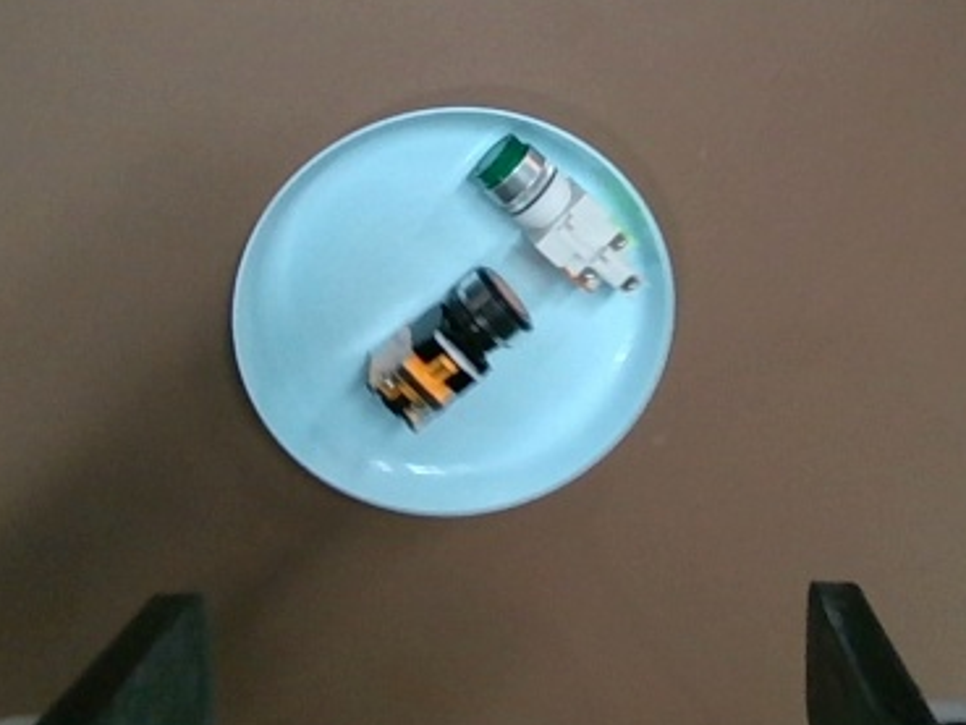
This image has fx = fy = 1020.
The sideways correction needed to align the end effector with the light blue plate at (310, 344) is eleven centimetres left.
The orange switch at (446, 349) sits twenty-five centimetres from the gripper's fingertips.
